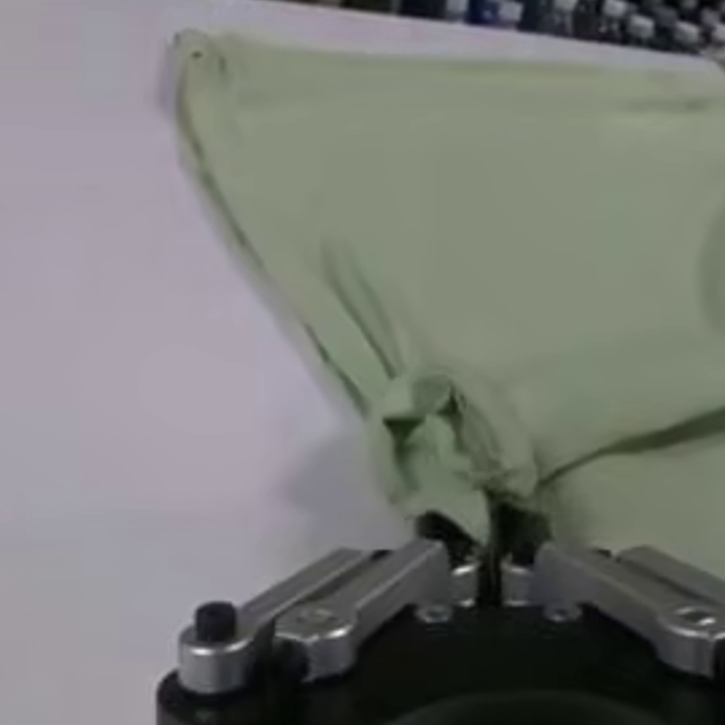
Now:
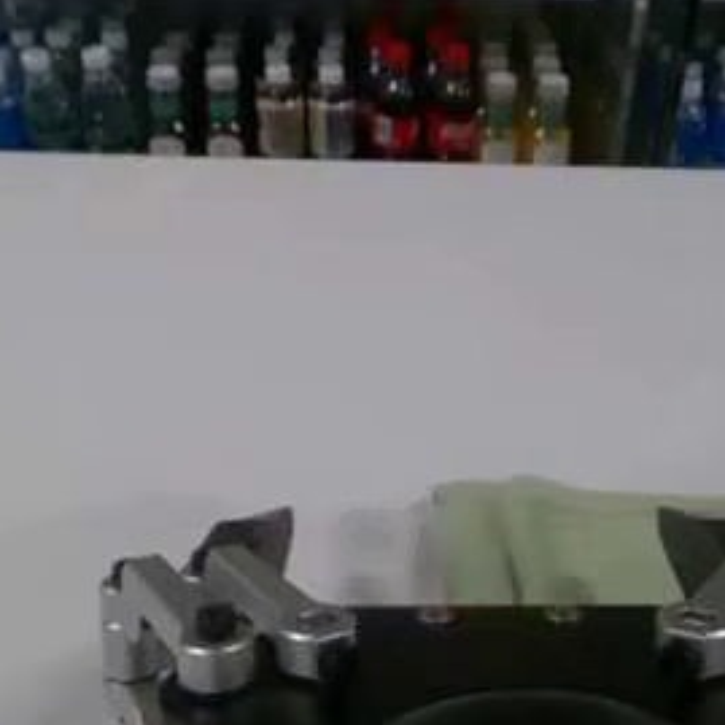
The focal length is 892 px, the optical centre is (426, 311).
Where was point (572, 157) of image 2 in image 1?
hidden
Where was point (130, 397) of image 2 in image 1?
out of view
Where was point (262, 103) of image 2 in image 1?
out of view
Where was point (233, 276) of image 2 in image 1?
out of view
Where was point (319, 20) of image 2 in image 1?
out of view
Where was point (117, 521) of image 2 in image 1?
out of view
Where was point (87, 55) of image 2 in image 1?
out of view
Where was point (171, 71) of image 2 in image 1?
out of view
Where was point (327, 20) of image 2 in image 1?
out of view
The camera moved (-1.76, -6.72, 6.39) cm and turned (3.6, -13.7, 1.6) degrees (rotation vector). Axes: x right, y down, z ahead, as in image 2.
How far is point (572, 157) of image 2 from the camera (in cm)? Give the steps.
In image 1: hidden, so can't triangulate
Estimated depth ~ 123.4 cm
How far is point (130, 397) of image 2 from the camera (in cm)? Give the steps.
In image 1: out of view, so can't triangulate
Estimated depth ~ 29.5 cm
